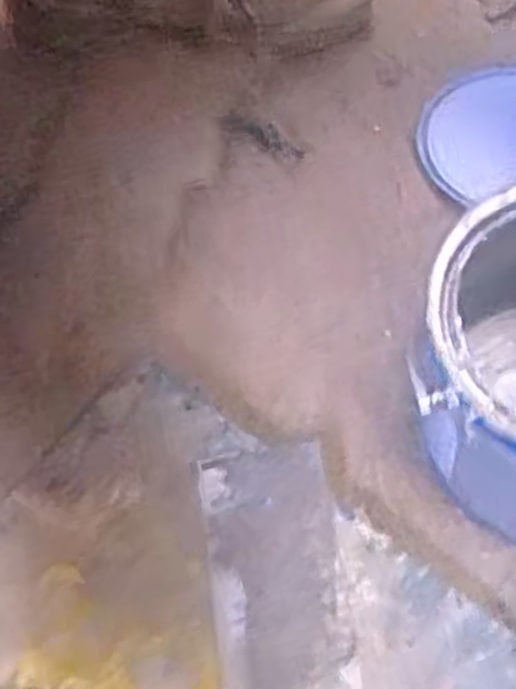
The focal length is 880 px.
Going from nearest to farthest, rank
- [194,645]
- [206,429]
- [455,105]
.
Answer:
[194,645] < [206,429] < [455,105]

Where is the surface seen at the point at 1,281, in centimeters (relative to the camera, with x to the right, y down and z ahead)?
(-17.5, -4.5, 61.2)

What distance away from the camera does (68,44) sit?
0.67m

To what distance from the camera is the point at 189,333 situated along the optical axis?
1.944 feet

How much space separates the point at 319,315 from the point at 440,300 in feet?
0.60

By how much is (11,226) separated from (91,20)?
177 millimetres

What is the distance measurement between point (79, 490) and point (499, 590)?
0.25 meters

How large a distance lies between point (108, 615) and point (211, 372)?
0.16 m

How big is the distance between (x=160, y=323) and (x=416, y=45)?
331 mm

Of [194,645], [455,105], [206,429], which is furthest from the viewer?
[455,105]

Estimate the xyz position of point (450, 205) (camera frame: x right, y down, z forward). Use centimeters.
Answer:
(14.0, -10.1, 62.5)

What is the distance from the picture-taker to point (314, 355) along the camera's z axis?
1.953 ft

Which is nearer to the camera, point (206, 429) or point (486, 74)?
point (206, 429)

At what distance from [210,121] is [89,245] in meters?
0.14

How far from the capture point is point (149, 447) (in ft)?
1.83

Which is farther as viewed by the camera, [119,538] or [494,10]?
[494,10]

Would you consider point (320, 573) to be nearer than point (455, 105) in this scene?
Yes

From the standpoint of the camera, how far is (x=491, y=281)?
584mm

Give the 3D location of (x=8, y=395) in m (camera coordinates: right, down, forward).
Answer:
(-0.160, 0.031, 0.583)

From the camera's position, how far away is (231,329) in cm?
59.9

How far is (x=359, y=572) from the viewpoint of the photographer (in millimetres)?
517

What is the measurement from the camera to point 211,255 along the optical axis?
0.62 m

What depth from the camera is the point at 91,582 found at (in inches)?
20.73
